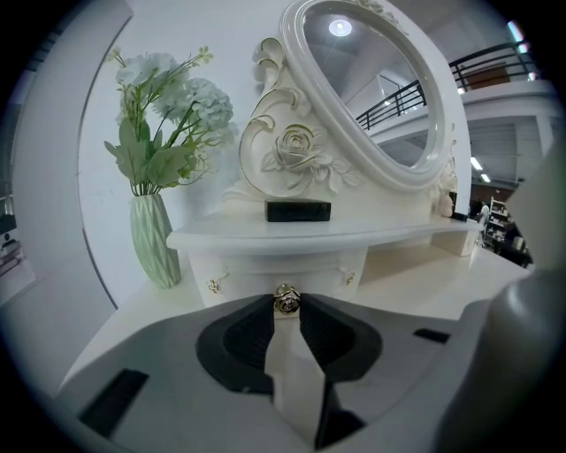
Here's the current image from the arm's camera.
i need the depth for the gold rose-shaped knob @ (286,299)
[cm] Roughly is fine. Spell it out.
ten centimetres

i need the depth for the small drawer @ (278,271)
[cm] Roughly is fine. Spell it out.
eleven centimetres

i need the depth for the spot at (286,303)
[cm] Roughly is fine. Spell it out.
ten centimetres

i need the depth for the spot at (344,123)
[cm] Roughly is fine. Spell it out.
seventeen centimetres

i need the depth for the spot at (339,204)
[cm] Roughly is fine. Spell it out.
twenty-two centimetres

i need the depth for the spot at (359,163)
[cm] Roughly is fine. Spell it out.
twenty centimetres

